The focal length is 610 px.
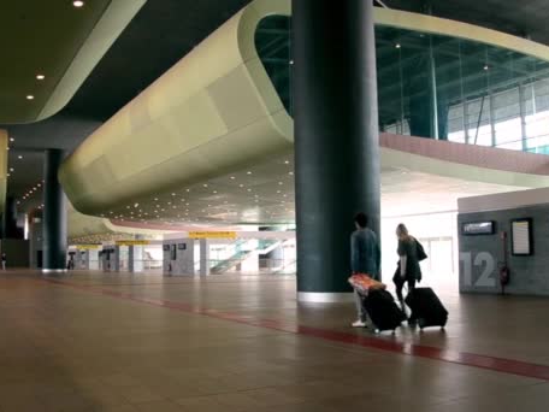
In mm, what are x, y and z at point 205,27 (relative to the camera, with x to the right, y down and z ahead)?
(-3299, -8513, 29114)

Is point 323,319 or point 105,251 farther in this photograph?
point 105,251

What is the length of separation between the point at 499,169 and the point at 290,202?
16.8 meters

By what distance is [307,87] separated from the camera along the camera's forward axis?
15.3 m

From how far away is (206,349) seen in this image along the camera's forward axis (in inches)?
293

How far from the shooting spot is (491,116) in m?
28.7

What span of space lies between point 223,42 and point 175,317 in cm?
1248

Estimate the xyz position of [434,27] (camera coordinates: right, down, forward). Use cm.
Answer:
(694, -778, 2674)

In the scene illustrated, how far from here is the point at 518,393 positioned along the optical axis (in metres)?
4.98

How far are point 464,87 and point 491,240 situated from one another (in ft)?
42.7

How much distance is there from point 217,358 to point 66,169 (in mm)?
45000

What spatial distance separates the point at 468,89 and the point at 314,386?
83.8ft

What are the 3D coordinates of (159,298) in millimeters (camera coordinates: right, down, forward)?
(-3287, 2633, 17456)

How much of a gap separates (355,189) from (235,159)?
456 inches

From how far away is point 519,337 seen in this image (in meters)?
8.01

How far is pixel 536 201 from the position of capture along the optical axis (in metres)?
16.2

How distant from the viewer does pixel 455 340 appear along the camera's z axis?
796cm

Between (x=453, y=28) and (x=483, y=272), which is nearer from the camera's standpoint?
(x=483, y=272)

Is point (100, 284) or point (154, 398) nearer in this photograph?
point (154, 398)

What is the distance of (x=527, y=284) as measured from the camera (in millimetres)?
15999

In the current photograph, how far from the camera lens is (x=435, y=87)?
27.3 m

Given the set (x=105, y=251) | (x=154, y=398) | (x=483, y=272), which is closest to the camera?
(x=154, y=398)

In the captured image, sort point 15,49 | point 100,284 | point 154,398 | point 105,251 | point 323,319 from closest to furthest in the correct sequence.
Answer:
point 154,398 → point 323,319 → point 15,49 → point 100,284 → point 105,251
